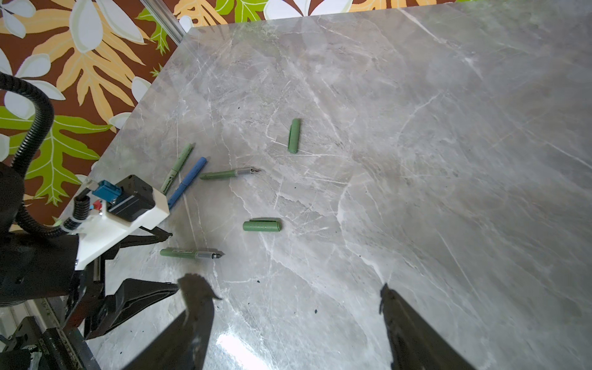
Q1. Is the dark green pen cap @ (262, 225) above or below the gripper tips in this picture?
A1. above

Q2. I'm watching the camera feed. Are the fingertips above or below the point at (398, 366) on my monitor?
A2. above

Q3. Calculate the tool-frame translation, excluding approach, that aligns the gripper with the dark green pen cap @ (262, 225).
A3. 4.4 cm to the left / 9.2 cm down

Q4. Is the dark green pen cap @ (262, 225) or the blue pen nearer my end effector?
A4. dark green pen cap

